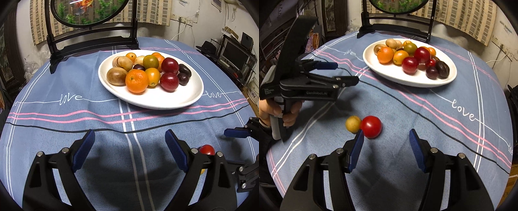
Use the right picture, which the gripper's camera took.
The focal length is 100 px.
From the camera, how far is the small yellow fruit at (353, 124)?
About 0.137 metres

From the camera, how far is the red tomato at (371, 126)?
About 0.132 metres

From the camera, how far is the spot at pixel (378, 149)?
About 0.136 metres

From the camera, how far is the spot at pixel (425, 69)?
About 0.228 metres

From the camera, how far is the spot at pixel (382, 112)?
About 0.172 metres

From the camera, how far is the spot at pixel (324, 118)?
About 0.162 metres

